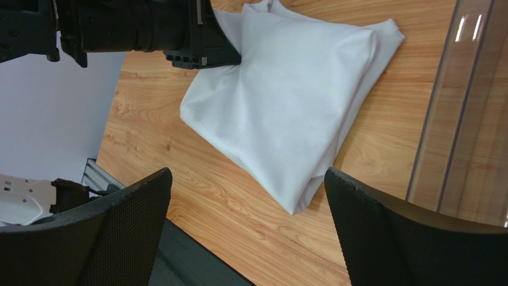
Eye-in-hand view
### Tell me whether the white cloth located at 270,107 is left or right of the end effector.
Right.

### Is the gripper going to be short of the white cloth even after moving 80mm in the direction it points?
Yes.

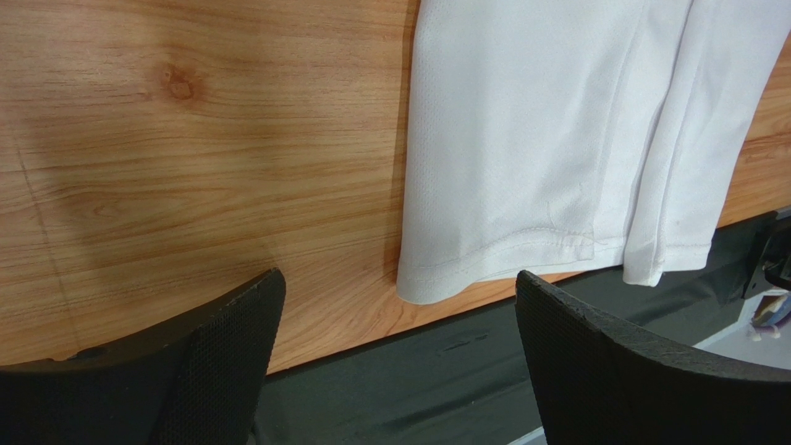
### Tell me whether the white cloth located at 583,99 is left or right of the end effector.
Right.

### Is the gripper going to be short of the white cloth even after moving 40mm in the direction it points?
Yes.

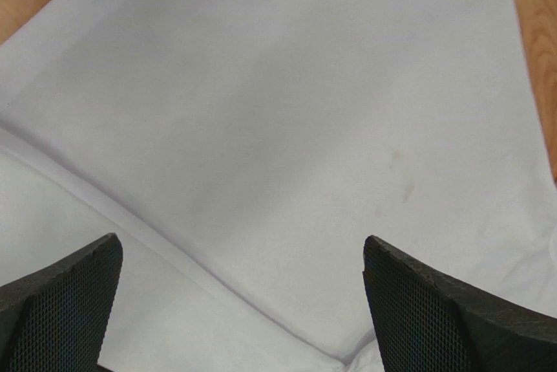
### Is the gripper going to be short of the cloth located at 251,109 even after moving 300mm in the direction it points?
No.

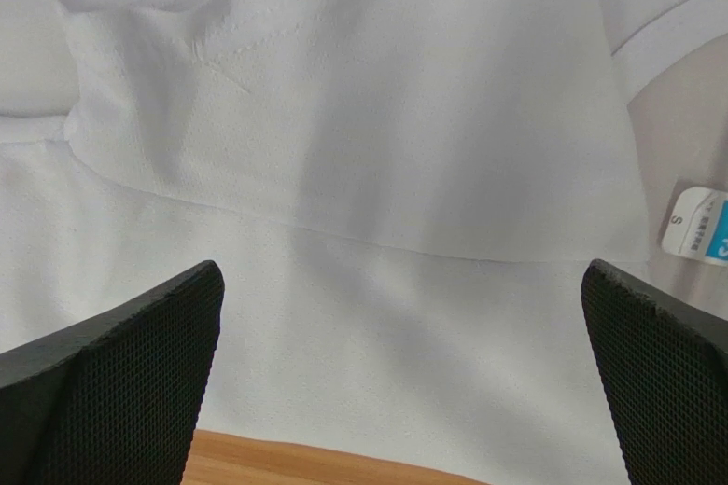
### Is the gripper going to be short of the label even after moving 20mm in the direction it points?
Yes.

